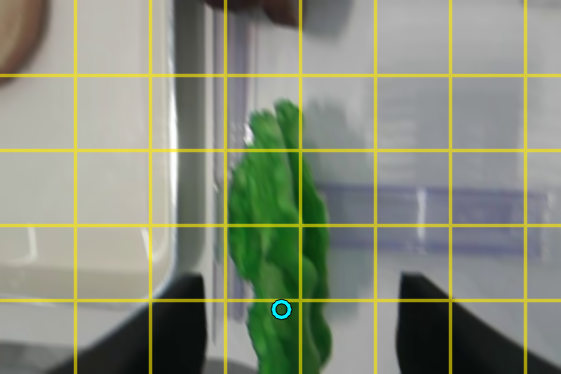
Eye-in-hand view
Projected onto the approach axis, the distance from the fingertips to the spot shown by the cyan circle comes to 24 mm.
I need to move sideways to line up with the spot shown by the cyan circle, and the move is 6 mm left.
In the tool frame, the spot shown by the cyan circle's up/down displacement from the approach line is 18 mm down.
